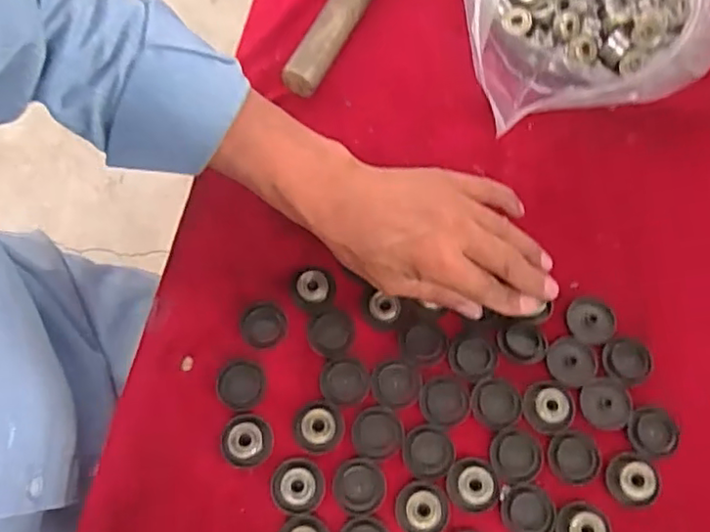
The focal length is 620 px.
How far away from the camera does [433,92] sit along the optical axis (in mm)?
507

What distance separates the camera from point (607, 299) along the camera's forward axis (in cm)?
44.3

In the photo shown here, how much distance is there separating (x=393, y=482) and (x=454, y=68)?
328mm

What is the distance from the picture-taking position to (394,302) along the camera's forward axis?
0.43 m

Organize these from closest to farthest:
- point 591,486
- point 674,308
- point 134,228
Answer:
point 591,486 < point 674,308 < point 134,228

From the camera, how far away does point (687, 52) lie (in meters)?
0.45

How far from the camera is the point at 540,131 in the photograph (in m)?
0.48

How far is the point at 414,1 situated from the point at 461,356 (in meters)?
0.33

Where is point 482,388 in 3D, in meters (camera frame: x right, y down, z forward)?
(0.085, 0.081, 0.411)

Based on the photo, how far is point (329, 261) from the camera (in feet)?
1.46

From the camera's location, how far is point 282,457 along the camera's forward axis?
39.4 centimetres

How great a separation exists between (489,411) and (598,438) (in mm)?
72

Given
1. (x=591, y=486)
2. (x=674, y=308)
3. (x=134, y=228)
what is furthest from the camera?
(x=134, y=228)

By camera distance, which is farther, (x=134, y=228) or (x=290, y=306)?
(x=134, y=228)

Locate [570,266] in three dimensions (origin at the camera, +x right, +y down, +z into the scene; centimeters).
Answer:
(15.5, 0.0, 44.7)

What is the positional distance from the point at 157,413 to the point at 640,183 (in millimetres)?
381

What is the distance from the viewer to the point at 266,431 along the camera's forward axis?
39.9cm

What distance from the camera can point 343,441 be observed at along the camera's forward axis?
1.300 feet

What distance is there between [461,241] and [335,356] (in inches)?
4.63

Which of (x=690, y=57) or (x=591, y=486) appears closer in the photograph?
(x=591, y=486)

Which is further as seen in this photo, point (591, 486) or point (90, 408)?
point (90, 408)

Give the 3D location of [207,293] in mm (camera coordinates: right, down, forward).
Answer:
(-104, 20, 438)

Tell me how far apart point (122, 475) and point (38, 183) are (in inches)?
42.37
